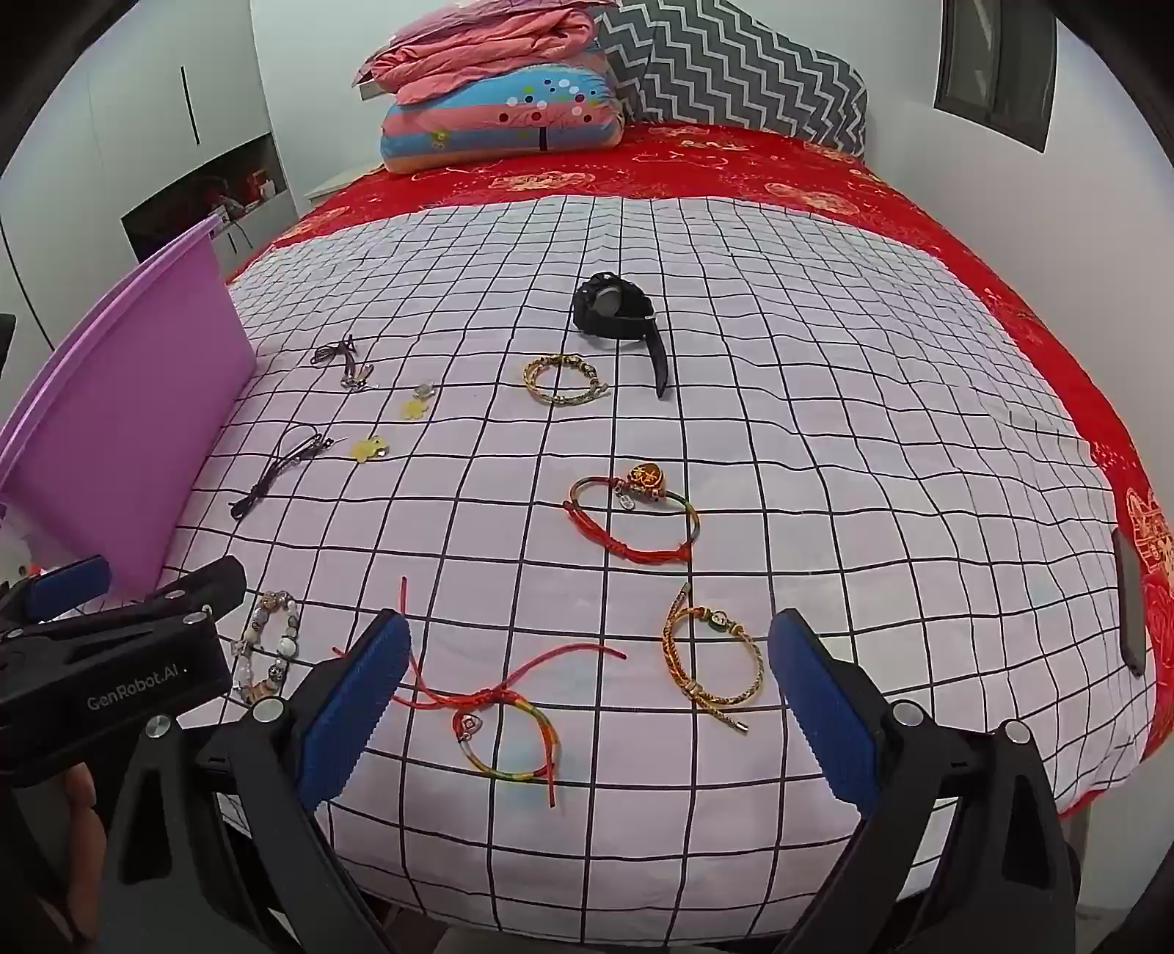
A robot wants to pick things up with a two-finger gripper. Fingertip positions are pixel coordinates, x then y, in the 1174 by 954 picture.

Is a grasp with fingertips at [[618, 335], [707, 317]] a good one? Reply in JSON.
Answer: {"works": false, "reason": "finger_hits_object"}

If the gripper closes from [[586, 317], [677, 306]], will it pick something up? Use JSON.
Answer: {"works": false, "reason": "finger_hits_object"}

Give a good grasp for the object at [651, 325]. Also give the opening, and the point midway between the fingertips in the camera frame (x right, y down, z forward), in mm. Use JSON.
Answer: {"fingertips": [[577, 334], [655, 299]], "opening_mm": 90, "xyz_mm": [24, -160, 367]}

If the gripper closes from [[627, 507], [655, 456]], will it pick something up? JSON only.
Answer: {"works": true}

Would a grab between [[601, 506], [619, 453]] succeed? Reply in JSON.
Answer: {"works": false, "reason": "slips"}

